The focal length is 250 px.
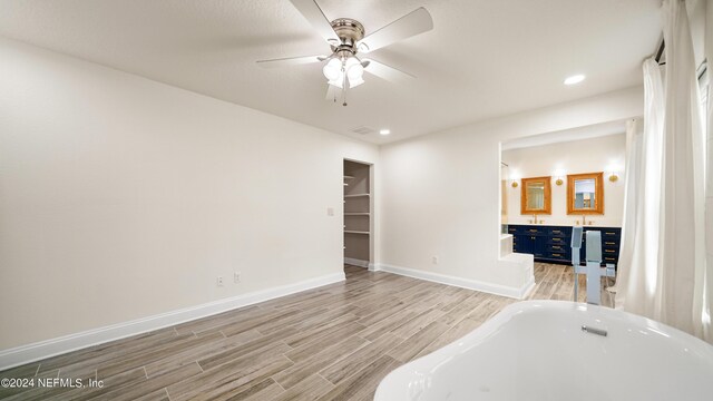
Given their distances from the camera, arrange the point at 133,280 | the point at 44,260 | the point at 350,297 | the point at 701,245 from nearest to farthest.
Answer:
the point at 701,245, the point at 44,260, the point at 133,280, the point at 350,297

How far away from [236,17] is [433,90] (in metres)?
1.92

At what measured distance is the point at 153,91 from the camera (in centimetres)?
253

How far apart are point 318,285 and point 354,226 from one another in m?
1.86

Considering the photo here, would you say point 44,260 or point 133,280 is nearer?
point 44,260

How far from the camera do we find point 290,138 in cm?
362

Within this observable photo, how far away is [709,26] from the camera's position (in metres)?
1.22

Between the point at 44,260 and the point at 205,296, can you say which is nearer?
the point at 44,260

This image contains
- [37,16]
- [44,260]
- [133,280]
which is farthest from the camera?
[133,280]

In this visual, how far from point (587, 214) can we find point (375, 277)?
4.59 metres

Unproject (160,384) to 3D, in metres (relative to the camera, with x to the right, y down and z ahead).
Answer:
(-1.31, 1.23, 1.69)

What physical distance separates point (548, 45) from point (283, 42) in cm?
204

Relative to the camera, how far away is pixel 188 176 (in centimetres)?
273

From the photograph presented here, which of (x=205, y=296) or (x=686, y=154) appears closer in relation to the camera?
(x=686, y=154)

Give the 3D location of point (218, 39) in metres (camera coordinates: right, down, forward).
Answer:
(-1.04, -1.22, 1.91)

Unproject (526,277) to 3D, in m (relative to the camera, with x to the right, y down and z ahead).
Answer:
(2.40, 1.09, 3.57)

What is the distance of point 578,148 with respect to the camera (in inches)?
208

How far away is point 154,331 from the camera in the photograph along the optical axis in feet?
7.98

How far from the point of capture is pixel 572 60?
215 cm

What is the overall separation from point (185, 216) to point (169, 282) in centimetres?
68

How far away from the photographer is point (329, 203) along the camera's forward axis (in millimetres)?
4090

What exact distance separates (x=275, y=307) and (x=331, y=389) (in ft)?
5.19

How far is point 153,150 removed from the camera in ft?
8.29
